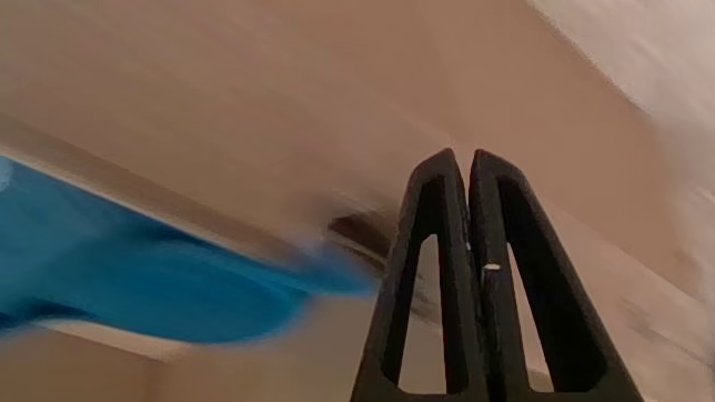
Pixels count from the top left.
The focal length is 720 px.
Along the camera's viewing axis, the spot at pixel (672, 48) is nine inches out.
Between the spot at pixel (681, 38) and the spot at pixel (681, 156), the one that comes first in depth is the spot at pixel (681, 38).
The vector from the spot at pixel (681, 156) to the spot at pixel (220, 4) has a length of nine inches.
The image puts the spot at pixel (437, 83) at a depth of six inches.
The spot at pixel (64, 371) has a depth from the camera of fifteen inches.
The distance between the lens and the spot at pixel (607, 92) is ten inches.
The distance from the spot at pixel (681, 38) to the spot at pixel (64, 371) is thirteen inches.
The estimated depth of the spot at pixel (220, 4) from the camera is five inches.
